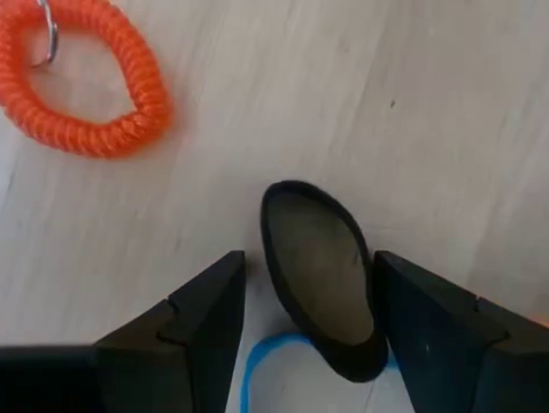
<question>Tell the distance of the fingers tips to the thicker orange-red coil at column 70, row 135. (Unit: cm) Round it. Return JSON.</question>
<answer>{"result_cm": 8}</answer>
